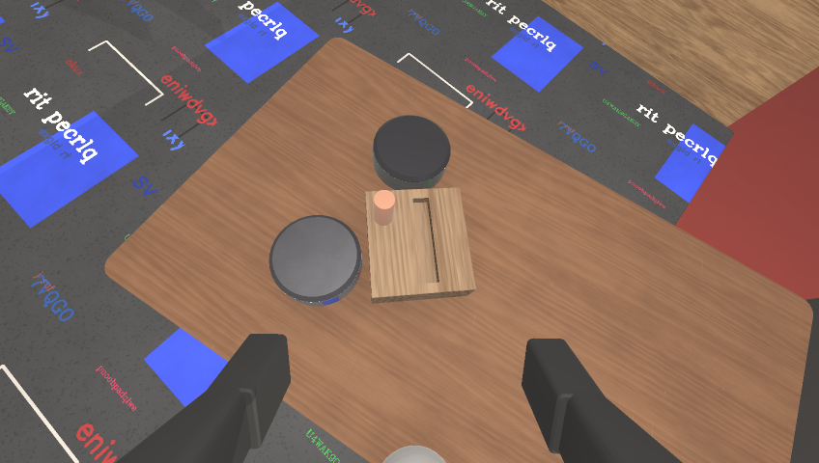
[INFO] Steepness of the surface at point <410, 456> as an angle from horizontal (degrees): 65 degrees
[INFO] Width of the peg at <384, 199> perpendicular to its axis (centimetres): 2 centimeters
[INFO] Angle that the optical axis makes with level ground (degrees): 69 degrees
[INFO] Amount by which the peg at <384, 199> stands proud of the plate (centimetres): 4 centimeters
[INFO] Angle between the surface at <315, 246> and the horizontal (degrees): 0 degrees
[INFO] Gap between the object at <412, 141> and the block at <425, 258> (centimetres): 1 centimeter
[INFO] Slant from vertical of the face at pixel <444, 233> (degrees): 90 degrees
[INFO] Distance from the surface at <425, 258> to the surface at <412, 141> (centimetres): 13 centimeters
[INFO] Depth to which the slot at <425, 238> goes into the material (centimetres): 1 centimeter
